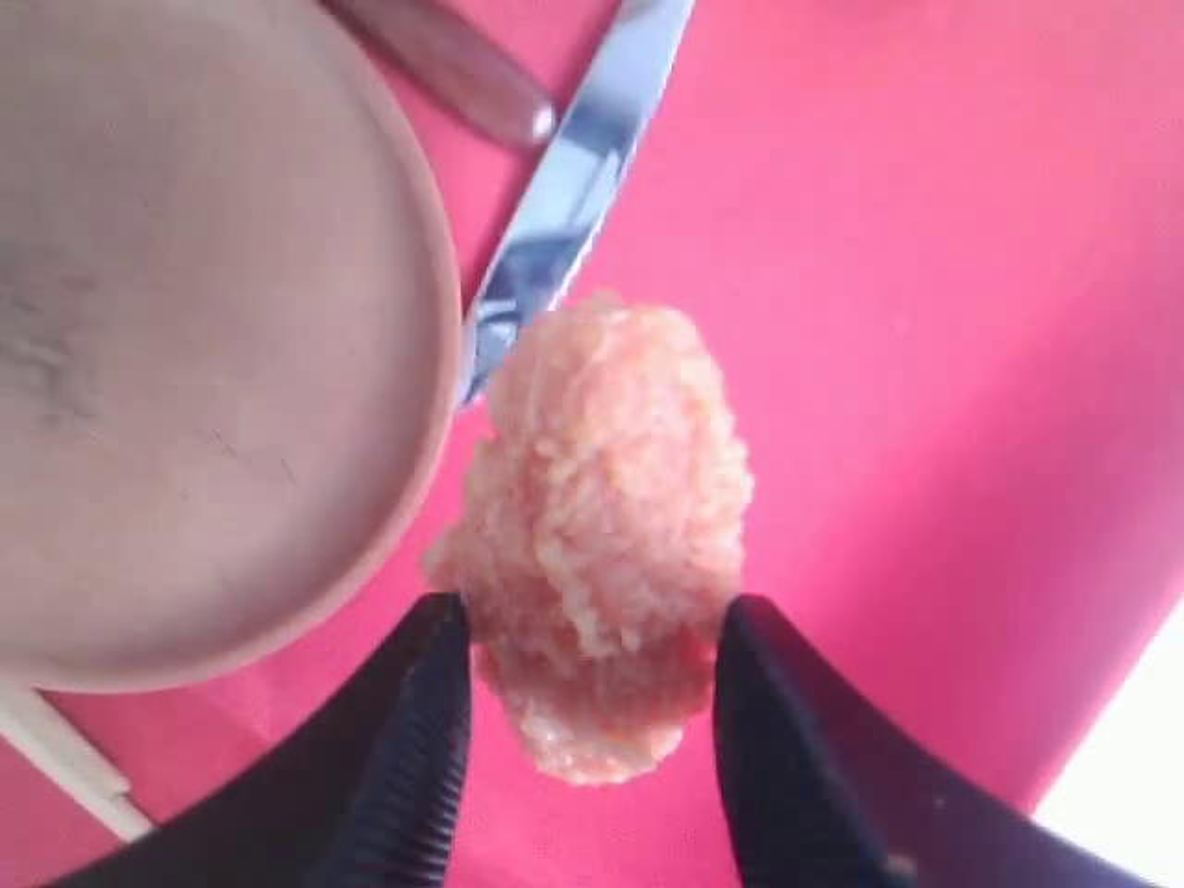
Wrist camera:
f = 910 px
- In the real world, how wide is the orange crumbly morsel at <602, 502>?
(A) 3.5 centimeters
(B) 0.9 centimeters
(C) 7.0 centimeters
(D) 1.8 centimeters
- (A)
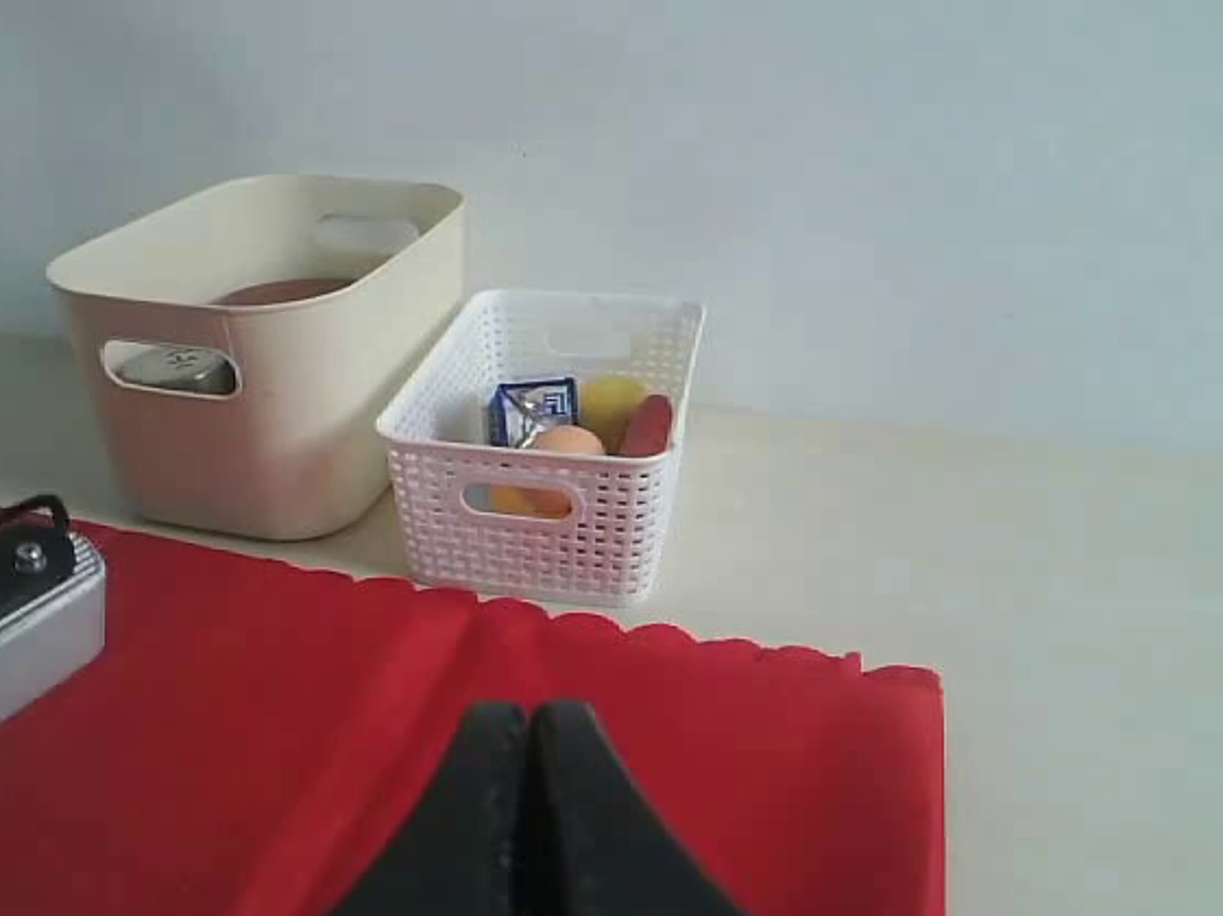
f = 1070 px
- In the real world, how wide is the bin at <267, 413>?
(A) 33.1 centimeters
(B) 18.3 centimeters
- (B)
